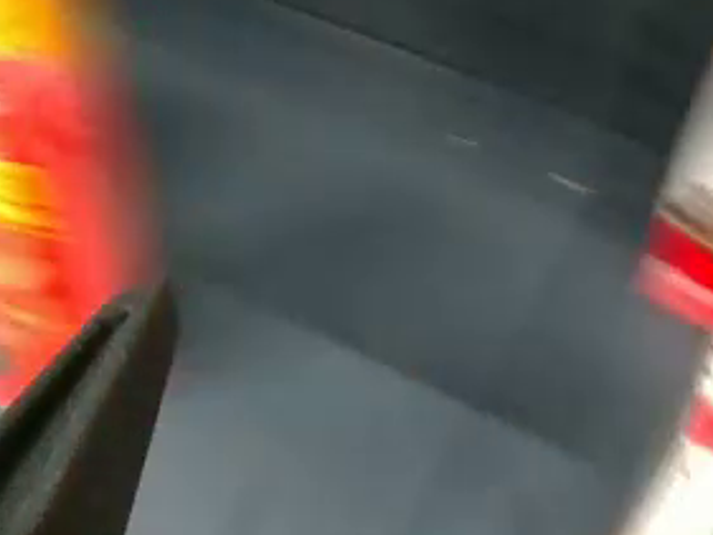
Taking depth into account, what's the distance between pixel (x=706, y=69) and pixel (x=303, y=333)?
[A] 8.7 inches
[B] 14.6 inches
A

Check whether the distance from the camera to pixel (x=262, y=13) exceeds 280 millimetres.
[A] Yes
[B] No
A

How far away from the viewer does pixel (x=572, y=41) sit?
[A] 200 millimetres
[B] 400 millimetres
B

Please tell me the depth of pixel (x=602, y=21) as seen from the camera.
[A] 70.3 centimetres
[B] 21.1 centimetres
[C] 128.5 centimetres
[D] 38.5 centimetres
D

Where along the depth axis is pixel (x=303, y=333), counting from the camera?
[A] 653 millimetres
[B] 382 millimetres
B

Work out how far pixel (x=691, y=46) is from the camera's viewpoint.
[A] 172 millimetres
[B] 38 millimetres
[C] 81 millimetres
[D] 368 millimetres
D

